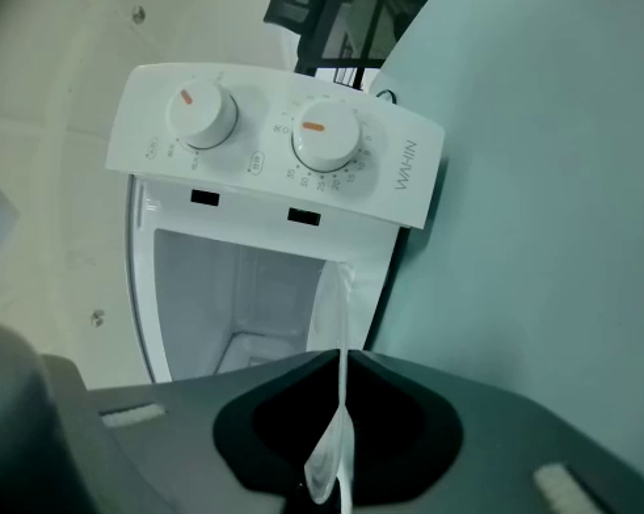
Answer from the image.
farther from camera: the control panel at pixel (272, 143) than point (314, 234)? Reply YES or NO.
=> NO
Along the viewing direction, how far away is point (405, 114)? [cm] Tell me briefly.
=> Looking through the camera, point (405, 114) is about 11.8 centimeters away.
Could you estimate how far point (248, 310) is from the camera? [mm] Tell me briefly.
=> The distance between the lens and point (248, 310) is 481 millimeters.
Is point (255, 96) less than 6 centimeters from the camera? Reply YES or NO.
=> NO
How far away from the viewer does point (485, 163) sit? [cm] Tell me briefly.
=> Along the camera's viewing axis, point (485, 163) is 10.4 centimeters out.
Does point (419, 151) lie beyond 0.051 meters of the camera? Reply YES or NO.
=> YES
